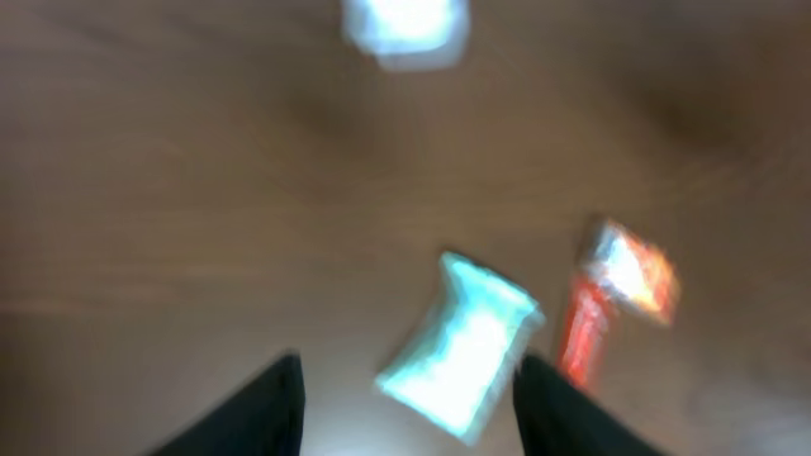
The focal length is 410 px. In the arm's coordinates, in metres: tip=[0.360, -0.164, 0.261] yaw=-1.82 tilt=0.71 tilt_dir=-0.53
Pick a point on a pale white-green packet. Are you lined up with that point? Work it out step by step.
Pale white-green packet: pixel (449, 373)
Spot straight below the gripper: (333, 332)
Error right in the image ≈ 0.094 m
Error up in the image ≈ -0.031 m
Image right, in the arm's axes = (cos(yaw), sin(yaw)) = (cos(-1.82), sin(-1.82)) = (-0.247, -0.969)
Image up, in the arm's axes = (-sin(yaw), cos(yaw)) = (0.969, -0.247)
Move = error right * image right + error up * image up = 0.094 * (-0.247, -0.969) + (-0.031) * (0.969, -0.247) = (-0.053, -0.083) m
New position = tip + move = (0.360, -0.164) + (-0.053, -0.083) = (0.307, -0.247) m
Length of the move = sqrt((-0.053)^2 + (-0.083)^2) = 0.098 m
Lined up (within 0.02 m)? 0.098 >= 0.02, so no
